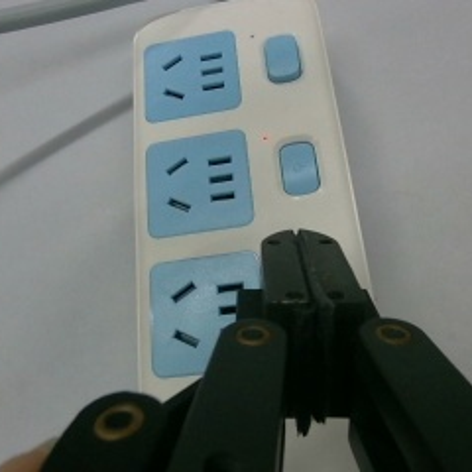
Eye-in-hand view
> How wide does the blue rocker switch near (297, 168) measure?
About 0.011 meters across.
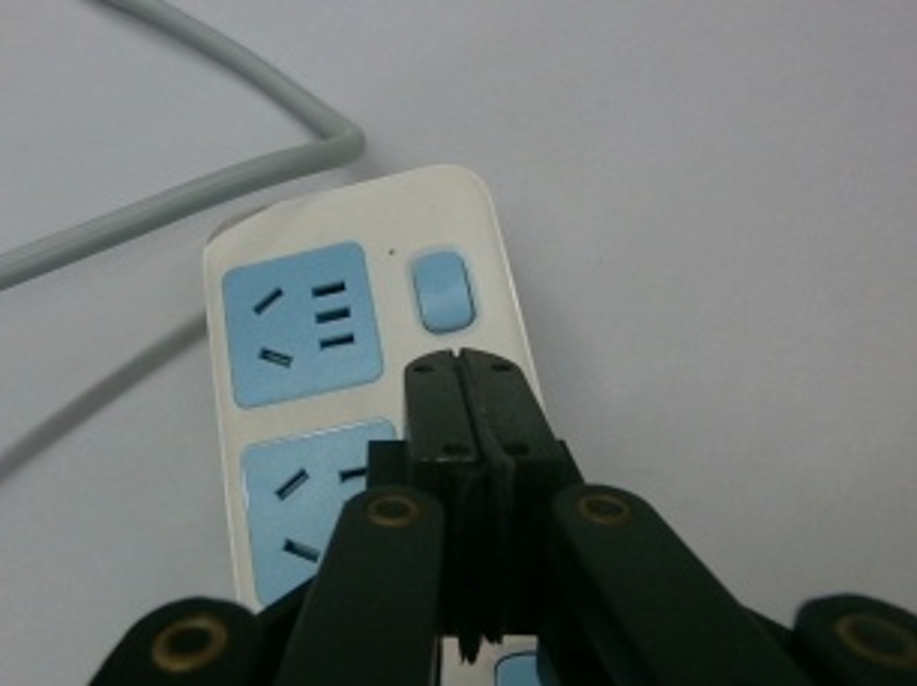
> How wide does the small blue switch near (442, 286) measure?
About 0.011 meters across.
